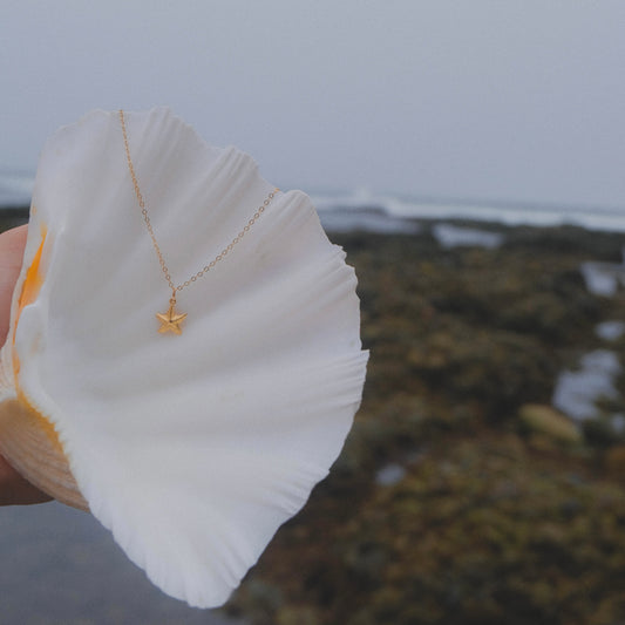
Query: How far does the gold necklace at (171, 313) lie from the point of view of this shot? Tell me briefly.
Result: Around 33.0 cm.
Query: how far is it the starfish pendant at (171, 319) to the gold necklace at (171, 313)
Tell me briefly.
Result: Best guess: 0.2 cm.
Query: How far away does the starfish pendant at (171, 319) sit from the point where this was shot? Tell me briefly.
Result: 32.9 cm.
